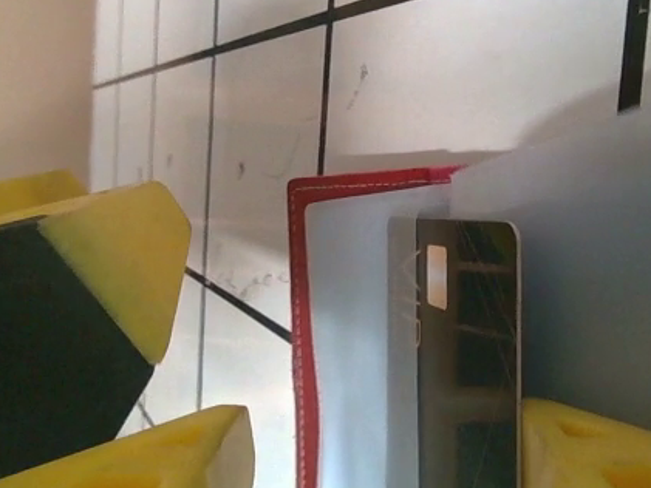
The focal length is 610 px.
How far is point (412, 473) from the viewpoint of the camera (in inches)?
4.99

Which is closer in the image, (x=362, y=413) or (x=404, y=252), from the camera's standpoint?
(x=404, y=252)

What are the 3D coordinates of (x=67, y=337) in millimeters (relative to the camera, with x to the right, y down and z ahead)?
(-45, 16, 110)

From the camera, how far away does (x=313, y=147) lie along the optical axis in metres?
0.185

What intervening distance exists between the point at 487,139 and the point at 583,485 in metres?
0.074

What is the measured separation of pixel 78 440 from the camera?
11.2 centimetres

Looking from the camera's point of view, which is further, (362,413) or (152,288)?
(362,413)

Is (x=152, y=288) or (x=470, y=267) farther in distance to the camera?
(x=152, y=288)

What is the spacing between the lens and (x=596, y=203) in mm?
93

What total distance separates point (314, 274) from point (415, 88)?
5.8 centimetres

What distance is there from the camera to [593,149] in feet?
0.307

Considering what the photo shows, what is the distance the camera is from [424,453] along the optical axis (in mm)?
118

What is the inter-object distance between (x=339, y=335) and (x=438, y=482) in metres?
0.054

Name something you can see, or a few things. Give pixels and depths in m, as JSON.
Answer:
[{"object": "black credit card", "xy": [469, 403], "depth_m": 0.103}, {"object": "card holder", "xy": [302, 372], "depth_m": 0.182}]

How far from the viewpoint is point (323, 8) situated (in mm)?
177

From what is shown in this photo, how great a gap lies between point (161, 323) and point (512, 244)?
0.070 meters

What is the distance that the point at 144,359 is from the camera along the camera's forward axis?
0.119m

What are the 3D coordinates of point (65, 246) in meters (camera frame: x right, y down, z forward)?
(-0.045, 0.000, 0.109)
